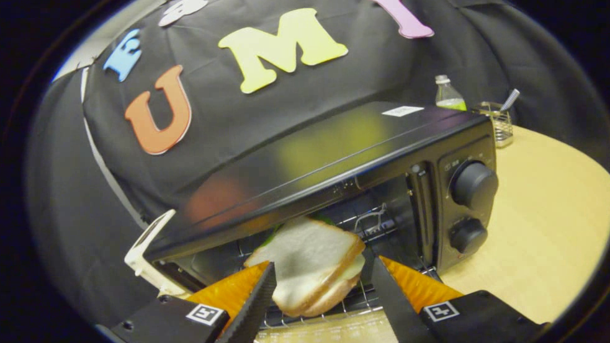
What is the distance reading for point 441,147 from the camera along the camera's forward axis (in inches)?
3.97

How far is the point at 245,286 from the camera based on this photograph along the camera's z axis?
0.102 metres

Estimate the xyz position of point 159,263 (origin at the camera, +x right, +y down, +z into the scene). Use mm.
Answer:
(-142, 94, 136)

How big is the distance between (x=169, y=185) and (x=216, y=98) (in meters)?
0.368

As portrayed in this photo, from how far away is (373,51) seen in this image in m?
0.483

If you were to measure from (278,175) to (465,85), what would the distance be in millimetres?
776

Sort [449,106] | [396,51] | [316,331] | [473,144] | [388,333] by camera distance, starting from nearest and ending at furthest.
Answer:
[473,144] < [388,333] < [316,331] < [449,106] < [396,51]

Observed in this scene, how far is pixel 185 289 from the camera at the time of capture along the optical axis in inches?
5.79

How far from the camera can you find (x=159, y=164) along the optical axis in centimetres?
57.3

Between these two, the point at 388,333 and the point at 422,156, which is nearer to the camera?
the point at 422,156

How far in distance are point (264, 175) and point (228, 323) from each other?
0.447 feet

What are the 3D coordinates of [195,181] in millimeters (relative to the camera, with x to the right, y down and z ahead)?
(-352, 28, 587)

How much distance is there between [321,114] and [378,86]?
0.195m

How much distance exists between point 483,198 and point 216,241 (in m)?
0.193

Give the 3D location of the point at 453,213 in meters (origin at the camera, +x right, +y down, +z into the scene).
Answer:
(0.113, 0.034, 0.122)

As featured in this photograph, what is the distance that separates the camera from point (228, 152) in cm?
56.5

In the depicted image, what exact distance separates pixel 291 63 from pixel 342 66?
145 millimetres

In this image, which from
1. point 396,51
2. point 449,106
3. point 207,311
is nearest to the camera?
point 207,311

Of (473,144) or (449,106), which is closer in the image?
(473,144)

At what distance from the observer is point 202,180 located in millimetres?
588

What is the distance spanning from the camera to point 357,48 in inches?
19.11

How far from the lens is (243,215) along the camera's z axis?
116 mm

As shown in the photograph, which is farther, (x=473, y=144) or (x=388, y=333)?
(x=388, y=333)
